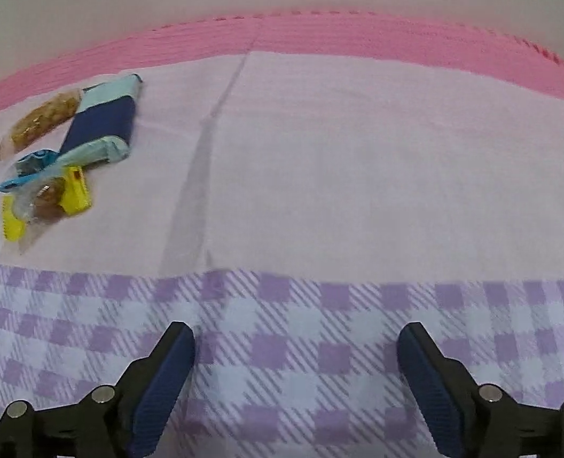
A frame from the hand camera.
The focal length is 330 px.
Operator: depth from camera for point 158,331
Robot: Estimated at 12.2 centimetres.
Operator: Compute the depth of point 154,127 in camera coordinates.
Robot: The camera is 21.5 centimetres from point 154,127.
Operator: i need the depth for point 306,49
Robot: It's roughly 29.0 centimetres from the lens.
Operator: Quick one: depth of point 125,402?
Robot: 6.8 centimetres or so.
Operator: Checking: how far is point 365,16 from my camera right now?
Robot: About 35.5 centimetres.
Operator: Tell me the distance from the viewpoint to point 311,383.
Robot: Approximately 10.8 centimetres.
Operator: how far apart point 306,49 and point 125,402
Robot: I'd say 31.9 centimetres.
